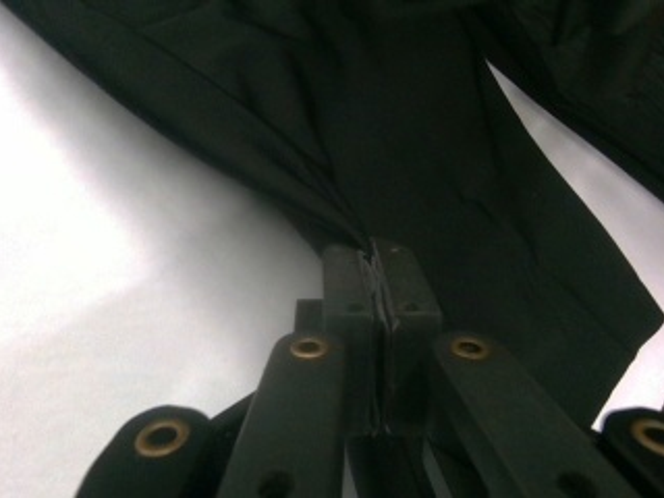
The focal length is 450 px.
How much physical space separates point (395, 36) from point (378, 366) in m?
0.163

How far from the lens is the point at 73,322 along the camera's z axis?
0.120m

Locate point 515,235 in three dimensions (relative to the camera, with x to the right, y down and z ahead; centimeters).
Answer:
(7.3, -0.5, 18.0)

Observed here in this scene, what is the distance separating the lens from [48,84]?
143mm

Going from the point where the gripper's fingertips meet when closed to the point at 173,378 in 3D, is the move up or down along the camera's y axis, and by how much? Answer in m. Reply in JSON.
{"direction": "down", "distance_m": 0.028}

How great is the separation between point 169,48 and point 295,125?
0.049 metres

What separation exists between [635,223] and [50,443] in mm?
251

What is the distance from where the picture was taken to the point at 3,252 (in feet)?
0.394

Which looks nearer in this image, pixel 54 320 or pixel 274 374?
pixel 274 374

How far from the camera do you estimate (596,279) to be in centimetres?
19.1

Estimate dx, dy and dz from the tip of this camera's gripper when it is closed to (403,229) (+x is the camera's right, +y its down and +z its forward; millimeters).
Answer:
(19, -15, 48)

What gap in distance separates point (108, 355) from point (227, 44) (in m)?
0.113

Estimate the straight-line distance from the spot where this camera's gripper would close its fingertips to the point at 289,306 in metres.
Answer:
0.037

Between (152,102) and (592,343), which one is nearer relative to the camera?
(152,102)

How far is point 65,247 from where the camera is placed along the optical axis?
12.6 cm

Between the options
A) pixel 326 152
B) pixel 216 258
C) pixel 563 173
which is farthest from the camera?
pixel 563 173

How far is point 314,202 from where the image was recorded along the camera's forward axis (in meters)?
0.141

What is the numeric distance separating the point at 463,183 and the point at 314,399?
0.139 m

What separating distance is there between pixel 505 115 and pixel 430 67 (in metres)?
0.041

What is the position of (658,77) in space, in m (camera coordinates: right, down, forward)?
(0.202, -0.106, 0.281)

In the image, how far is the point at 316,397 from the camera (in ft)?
0.202

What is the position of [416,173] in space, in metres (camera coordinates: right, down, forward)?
(0.032, -0.029, 0.173)

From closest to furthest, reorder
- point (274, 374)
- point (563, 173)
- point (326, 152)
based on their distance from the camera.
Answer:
point (274, 374)
point (326, 152)
point (563, 173)

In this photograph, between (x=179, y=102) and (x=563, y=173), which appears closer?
(x=179, y=102)

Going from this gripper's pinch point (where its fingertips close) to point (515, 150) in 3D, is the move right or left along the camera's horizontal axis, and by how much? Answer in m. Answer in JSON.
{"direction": "right", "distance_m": 0.074}

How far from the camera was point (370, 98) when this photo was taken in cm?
17.9

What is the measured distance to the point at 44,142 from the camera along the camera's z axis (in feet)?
0.444
